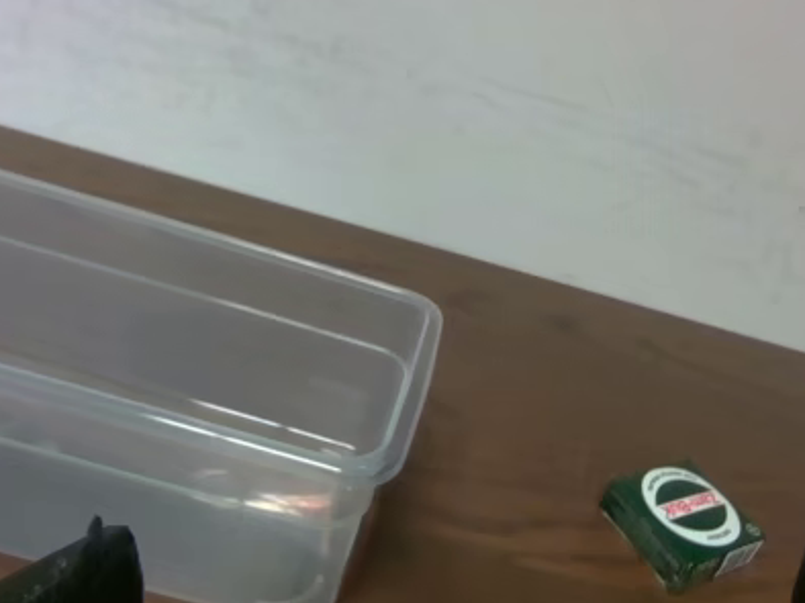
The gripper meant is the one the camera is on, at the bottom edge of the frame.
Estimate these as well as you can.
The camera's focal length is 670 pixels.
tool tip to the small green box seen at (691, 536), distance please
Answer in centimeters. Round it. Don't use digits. Twenty-seven centimetres.
